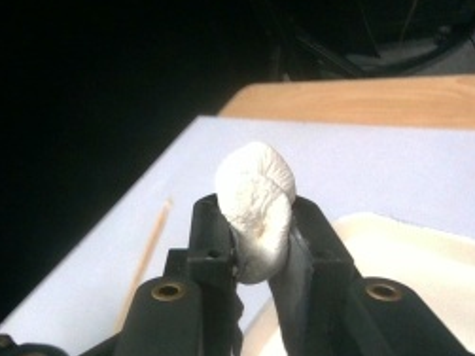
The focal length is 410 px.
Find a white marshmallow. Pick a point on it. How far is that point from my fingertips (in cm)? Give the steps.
Where the fingertips would meet: at (243, 230), depth ≈ 11.2 cm
White marshmallow: at (254, 180), depth ≈ 9.4 cm
Ahead = object depth - fingertip depth = 9.4 - 11.2 = -1.8 cm
Right of the fingertips ≈ 0.1 cm
Down from the fingertips ≈ -1.2 cm
Total distance = √(ahead² + right² + down²) = √((-1.8)² + 0.1² + (-1.2)²) = 2.2 cm
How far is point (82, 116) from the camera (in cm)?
107.9
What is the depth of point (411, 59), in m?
1.451
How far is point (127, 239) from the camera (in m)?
0.482
